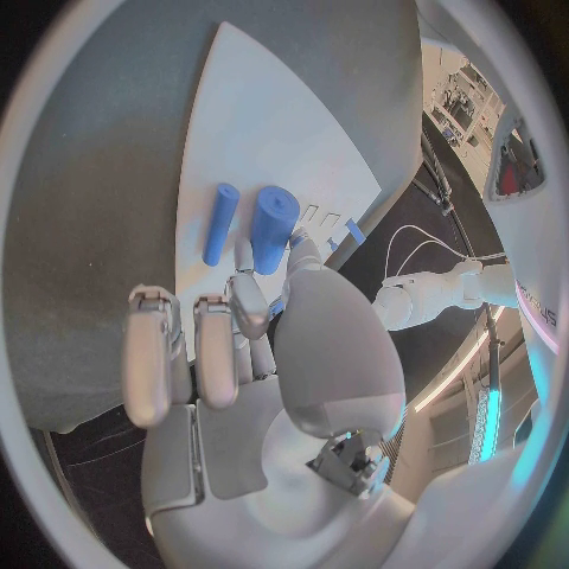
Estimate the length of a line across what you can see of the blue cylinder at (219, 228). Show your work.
Real size: about 5.1 cm
Edge pixels: (211, 266), (230, 185)
Apparent size = sqrt((230 - 211)^2 + (266 - 185)^2) = 83 px
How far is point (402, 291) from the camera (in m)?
0.321
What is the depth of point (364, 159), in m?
0.167
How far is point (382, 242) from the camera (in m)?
0.670
